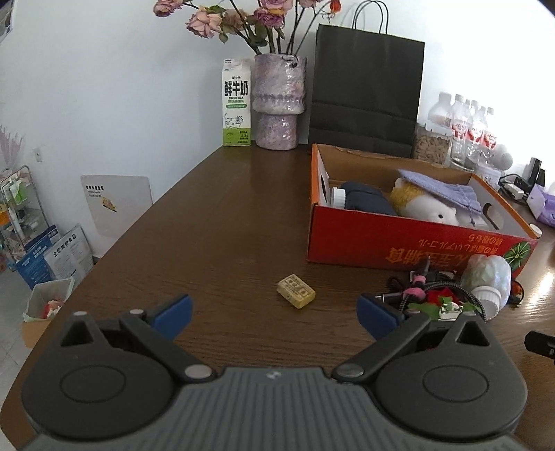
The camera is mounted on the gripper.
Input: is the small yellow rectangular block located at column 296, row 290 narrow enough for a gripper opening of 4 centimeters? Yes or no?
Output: yes
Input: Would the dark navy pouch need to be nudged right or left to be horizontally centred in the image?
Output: left
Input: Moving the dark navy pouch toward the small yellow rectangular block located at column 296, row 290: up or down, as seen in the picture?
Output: down
